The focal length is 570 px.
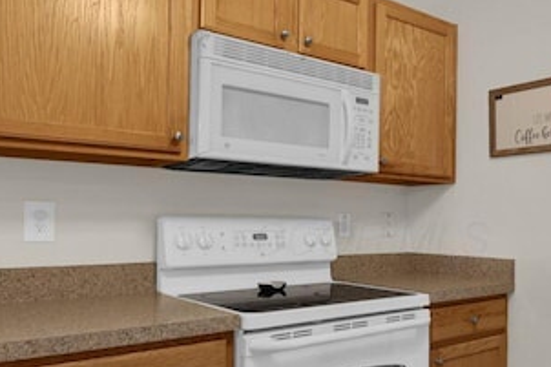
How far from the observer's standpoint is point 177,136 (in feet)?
6.16

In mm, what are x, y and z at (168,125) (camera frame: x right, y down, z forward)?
(-316, -173, 1875)

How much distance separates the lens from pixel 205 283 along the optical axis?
2128 millimetres

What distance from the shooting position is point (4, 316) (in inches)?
63.5

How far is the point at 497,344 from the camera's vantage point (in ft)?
7.19

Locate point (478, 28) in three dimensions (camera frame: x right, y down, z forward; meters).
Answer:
(0.91, -0.69, 2.52)

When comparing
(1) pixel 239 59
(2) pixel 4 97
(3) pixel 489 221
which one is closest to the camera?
(2) pixel 4 97

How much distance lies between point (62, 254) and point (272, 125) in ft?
2.63

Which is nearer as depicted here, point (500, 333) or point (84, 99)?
point (84, 99)

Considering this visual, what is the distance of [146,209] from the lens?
2139mm

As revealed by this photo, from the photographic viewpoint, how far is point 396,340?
5.98 ft

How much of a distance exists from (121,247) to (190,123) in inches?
20.2

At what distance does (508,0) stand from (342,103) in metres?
0.90

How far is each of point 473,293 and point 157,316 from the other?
1.19 metres

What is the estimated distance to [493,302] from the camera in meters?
2.19

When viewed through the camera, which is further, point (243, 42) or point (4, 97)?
point (243, 42)

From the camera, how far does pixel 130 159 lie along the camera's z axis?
1.91m

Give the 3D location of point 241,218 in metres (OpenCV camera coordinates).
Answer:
(-0.12, 0.14, 2.26)

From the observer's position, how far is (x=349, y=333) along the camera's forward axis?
1690 millimetres

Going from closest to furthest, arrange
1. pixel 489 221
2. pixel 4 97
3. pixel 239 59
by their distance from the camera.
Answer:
1. pixel 4 97
2. pixel 239 59
3. pixel 489 221

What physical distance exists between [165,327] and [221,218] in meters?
0.80

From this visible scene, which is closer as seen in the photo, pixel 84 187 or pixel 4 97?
pixel 4 97

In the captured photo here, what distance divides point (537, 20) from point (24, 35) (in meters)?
1.81
